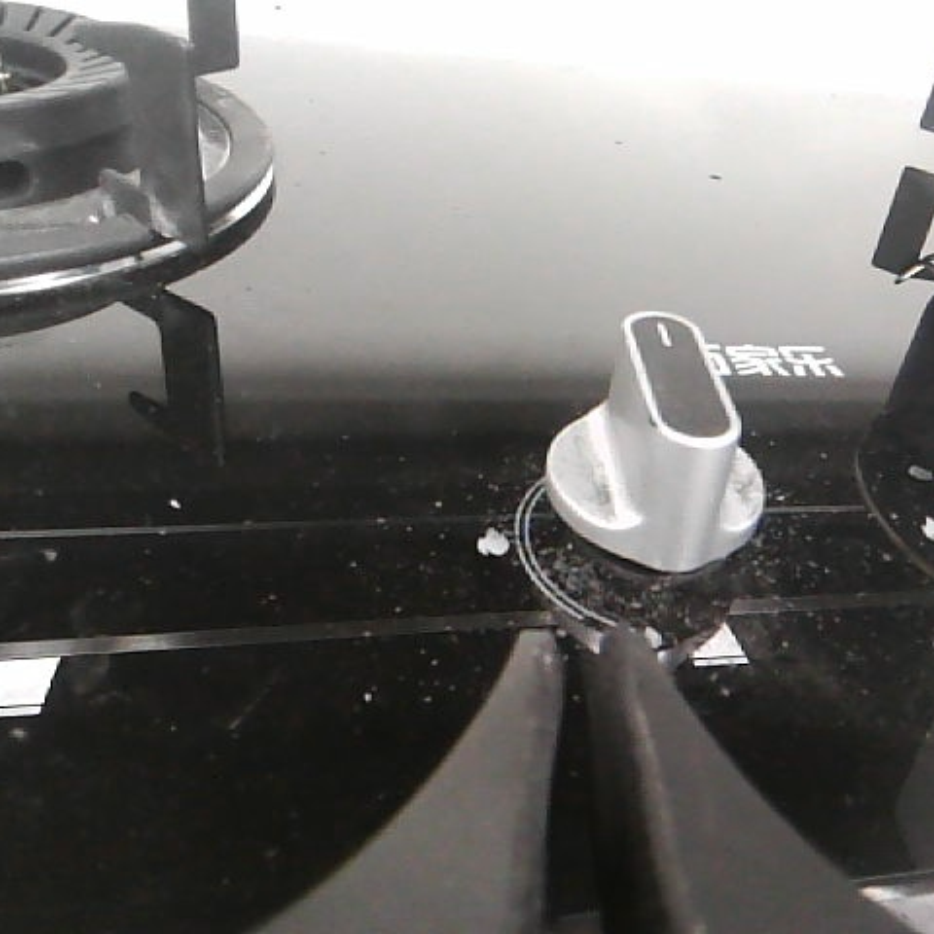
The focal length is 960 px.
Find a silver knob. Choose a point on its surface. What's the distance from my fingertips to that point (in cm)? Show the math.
Where the fingertips would meet: pixel (581, 700), depth ≈ 11.6 cm
Silver knob: pixel (650, 475), depth ≈ 16.8 cm
Forward = object depth − fingertip depth = 16.8 − 11.6 = 5.2 cm
Right of the fingertips ≈ 1.2 cm
Down from the fingertips ≈ -2.5 cm
Straight-line distance = √(forward² + right² + down²) = √(5.2² + 1.2² + (-2.5)²) = 5.9 cm
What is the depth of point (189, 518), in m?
0.186
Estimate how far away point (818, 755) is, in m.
0.158
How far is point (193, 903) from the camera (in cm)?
12.6
